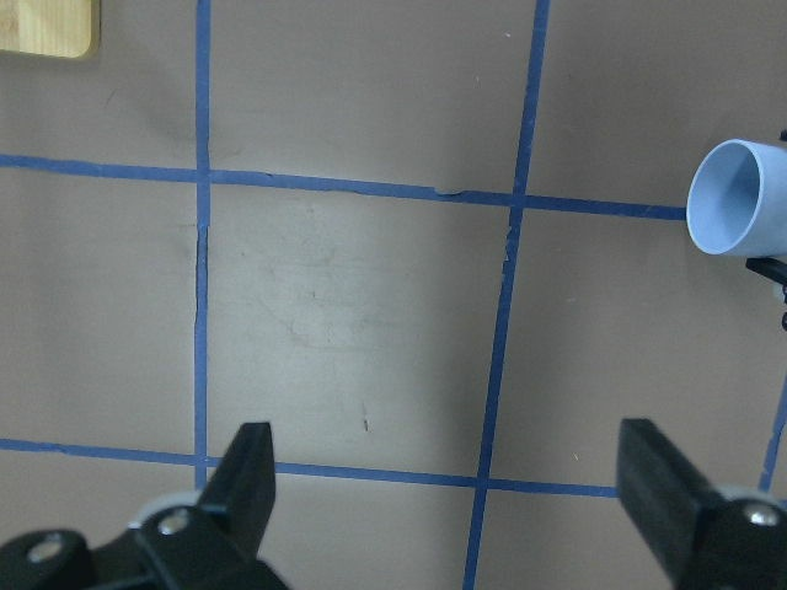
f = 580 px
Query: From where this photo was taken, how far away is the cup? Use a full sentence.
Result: The distance between the lens and the cup is 42.2 cm.
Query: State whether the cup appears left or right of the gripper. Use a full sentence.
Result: To line up with the cup, the gripper must shift right.
